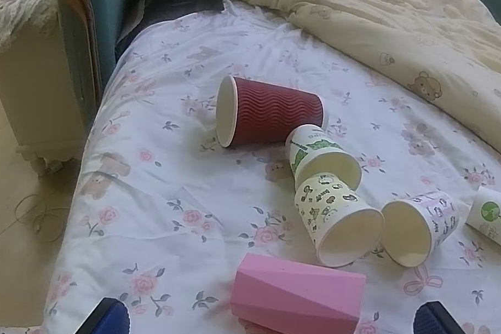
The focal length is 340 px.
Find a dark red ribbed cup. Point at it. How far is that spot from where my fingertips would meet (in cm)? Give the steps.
Where the fingertips would meet: at (269, 294), depth ≈ 13.1 cm
Dark red ribbed cup: at (254, 113), depth ≈ 36.2 cm
Ahead = object depth - fingertip depth = 36.2 - 13.1 = 23.1 cm
Right of the fingertips ≈ -1.7 cm
Down from the fingertips ≈ -13.8 cm
Total distance = √(ahead² + right² + down²) = √(23.1² + (-1.7)² + (-13.8)²) = 27.0 cm
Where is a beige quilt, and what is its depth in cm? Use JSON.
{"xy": [400, 9], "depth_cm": 73.7}
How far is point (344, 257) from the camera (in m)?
0.306
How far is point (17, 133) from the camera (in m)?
0.769
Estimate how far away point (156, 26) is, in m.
0.572
